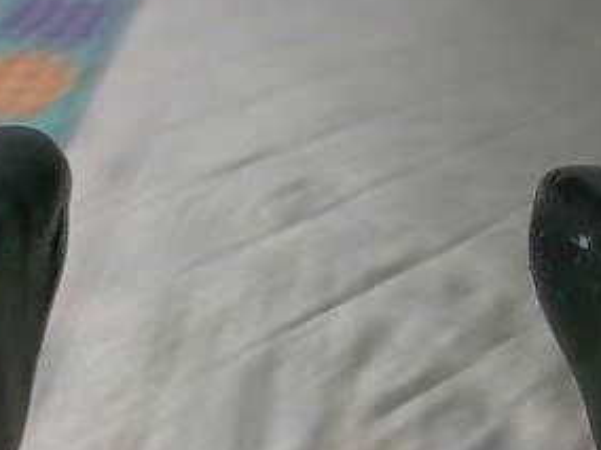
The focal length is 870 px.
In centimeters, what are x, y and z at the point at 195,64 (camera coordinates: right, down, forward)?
(-11.5, -17.8, 94.6)

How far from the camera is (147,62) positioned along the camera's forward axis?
0.936 m

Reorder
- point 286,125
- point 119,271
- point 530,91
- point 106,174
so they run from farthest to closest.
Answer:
point 530,91 → point 286,125 → point 106,174 → point 119,271

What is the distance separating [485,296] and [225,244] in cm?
20.8

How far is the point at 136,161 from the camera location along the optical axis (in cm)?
78.4

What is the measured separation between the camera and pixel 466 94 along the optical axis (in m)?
0.964

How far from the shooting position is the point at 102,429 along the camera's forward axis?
1.797 feet

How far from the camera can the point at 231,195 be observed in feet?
2.492

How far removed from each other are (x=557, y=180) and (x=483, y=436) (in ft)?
1.672

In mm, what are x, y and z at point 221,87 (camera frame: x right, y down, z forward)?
(-83, -146, 908)

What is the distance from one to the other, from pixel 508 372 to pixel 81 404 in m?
0.294

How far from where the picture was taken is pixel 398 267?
0.710m

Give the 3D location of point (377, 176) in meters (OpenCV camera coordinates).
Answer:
(0.072, -0.046, 0.813)

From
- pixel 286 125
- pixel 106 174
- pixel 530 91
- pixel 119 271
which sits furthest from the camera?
pixel 530 91

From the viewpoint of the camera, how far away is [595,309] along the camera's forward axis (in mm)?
92

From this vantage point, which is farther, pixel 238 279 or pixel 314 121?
pixel 314 121

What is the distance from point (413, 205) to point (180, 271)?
228 millimetres

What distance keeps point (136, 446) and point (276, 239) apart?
9.05 inches

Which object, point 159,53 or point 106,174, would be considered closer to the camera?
point 106,174

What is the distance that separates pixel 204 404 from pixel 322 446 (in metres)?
0.080

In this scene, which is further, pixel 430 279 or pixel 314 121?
pixel 314 121

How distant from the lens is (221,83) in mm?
917

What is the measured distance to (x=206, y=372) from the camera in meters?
0.595
